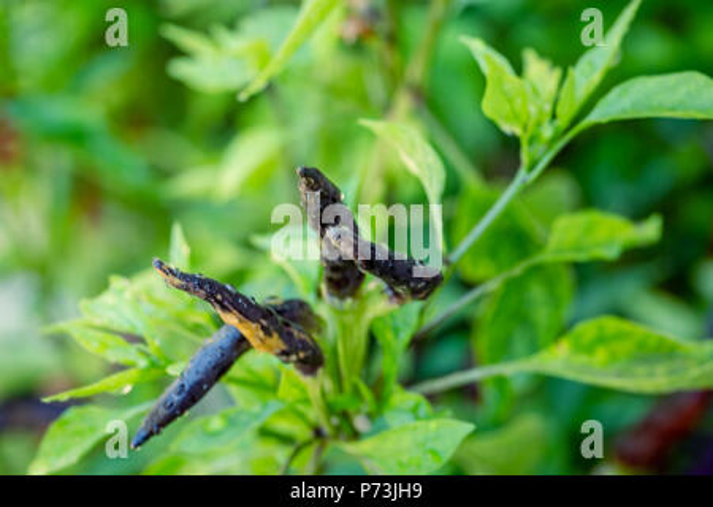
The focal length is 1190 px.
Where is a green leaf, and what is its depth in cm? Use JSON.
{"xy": [415, 163], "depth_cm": 26.8}
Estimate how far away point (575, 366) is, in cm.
29.2
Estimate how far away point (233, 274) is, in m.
0.385
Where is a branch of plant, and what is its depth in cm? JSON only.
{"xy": [472, 297], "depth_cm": 28.9}
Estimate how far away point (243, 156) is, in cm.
37.2
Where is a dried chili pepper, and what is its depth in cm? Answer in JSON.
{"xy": [251, 319], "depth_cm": 23.6}
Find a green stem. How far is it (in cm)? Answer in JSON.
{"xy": [512, 192], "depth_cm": 26.6}
